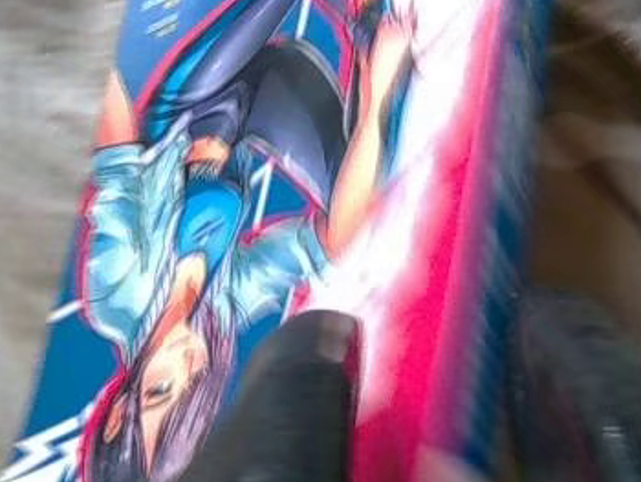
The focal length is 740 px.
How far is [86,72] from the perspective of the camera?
0.24 meters

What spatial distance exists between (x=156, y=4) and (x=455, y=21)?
117 millimetres

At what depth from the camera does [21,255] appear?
0.22m

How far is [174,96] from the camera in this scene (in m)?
0.23

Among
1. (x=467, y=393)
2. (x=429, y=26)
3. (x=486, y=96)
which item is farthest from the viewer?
(x=429, y=26)

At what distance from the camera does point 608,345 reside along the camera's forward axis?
0.259ft

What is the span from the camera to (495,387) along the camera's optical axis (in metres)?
0.10

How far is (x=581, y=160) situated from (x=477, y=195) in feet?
0.25

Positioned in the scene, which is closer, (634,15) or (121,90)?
(634,15)

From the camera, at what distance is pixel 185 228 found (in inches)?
8.48

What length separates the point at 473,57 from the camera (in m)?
0.14

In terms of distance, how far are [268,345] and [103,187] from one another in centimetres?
14.3

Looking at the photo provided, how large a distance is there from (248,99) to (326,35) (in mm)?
31

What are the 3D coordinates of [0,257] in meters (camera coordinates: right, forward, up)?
(-0.093, 0.224, -0.005)

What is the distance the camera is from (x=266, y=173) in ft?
0.68

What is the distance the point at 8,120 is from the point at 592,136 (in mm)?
175

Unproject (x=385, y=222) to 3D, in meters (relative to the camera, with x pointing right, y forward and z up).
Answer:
(0.012, 0.140, 0.003)

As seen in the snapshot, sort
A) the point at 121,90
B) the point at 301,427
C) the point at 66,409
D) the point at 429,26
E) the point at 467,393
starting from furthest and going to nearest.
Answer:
the point at 121,90
the point at 66,409
the point at 429,26
the point at 467,393
the point at 301,427

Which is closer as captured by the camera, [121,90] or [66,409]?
[66,409]

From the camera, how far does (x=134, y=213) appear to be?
8.84 inches

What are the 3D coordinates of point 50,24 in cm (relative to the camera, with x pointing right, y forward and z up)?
(-8.6, 25.2, 6.9)

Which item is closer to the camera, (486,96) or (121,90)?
(486,96)

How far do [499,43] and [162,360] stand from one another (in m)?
0.12
